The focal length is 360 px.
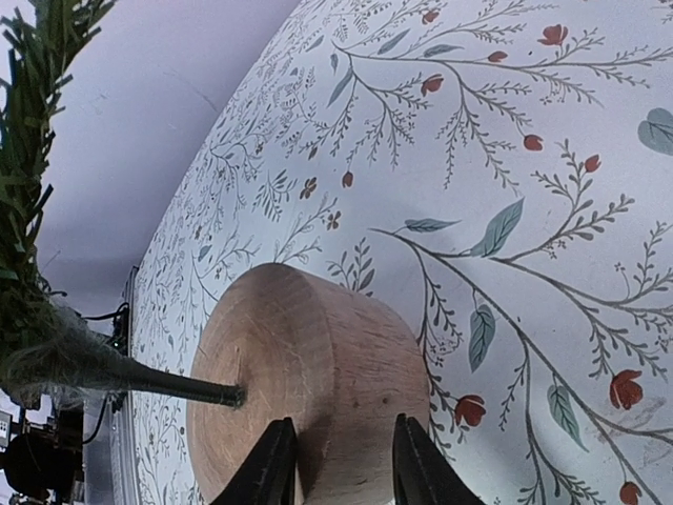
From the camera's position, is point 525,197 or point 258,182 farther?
point 258,182

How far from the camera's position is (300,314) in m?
0.115

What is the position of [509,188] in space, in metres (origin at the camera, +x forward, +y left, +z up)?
(0.128, -0.067, 0.024)

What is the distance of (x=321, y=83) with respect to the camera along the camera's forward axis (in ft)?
0.954

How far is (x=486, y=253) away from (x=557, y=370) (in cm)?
5.2

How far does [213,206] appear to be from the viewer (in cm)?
38.0

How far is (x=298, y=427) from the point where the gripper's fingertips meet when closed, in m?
0.014

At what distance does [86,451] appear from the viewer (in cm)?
64.3

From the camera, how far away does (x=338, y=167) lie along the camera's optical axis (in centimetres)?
22.2

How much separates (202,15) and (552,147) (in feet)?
1.986

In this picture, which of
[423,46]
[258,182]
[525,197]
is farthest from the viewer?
[258,182]

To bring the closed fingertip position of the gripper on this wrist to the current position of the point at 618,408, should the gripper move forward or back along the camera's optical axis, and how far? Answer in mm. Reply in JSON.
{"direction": "back", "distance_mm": 20}

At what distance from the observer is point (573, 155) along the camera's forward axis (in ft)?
0.362

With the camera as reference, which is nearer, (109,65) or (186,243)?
(186,243)

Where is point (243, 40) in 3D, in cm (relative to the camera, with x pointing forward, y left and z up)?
(54.4, 16.7, 37.0)

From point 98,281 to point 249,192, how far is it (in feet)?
1.864

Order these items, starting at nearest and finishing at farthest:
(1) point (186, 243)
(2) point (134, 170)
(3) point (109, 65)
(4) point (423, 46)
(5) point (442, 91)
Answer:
(5) point (442, 91) → (4) point (423, 46) → (1) point (186, 243) → (3) point (109, 65) → (2) point (134, 170)

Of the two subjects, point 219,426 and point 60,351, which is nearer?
point 60,351

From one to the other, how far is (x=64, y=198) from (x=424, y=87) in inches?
26.12

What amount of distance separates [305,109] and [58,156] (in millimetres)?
518

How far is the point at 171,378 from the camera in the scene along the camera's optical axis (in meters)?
0.107

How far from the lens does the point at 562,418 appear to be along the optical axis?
3.37 inches

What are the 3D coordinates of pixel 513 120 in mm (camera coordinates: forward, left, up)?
(135, -76, 56)

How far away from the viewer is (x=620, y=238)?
90 millimetres

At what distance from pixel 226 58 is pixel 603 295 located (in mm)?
641

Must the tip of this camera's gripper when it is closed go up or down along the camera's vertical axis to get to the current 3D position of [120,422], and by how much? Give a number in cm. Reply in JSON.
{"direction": "down", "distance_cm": 20.4}

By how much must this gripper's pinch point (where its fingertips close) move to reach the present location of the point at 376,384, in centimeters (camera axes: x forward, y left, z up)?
(1.1, -1.0, 1.1)
